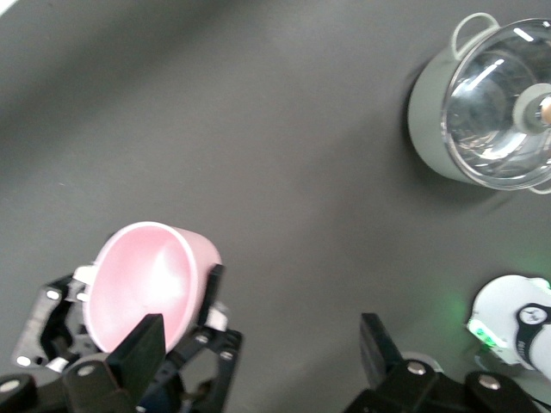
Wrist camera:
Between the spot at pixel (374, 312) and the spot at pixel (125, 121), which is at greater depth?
spot at pixel (374, 312)
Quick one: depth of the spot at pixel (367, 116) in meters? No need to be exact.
0.60
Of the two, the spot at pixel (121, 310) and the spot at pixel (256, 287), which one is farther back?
spot at pixel (256, 287)
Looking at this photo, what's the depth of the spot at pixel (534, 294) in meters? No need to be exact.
0.64
